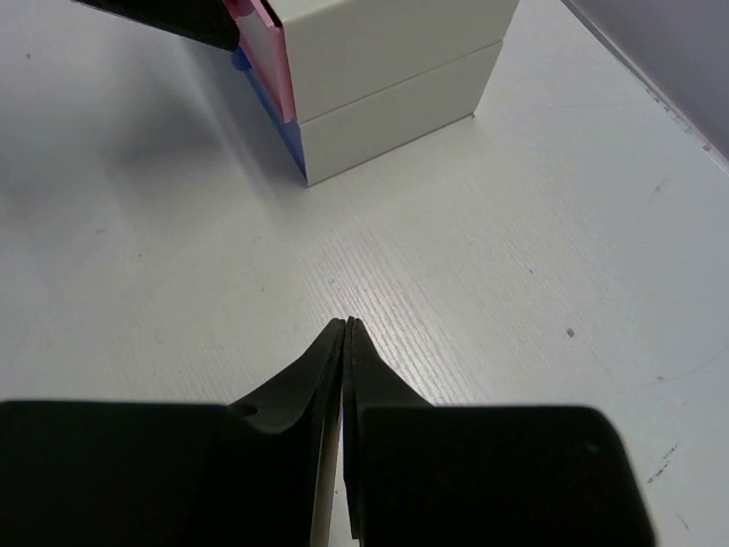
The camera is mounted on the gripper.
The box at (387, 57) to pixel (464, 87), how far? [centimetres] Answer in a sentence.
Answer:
The distance of the box at (387, 57) from pixel (464, 87) is about 10.1 cm.
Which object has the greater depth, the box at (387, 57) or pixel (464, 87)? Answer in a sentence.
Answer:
Of the box at (387, 57) and pixel (464, 87), the one with the larger depth is pixel (464, 87).
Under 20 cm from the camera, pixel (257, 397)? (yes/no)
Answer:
Yes
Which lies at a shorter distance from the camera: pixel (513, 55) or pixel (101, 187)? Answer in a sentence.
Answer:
In the comparison between pixel (513, 55) and pixel (101, 187), the closer to the camera is pixel (101, 187).
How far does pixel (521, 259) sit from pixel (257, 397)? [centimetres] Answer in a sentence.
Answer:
distance from pixel (257, 397) to pixel (521, 259) is roughly 31.5 cm
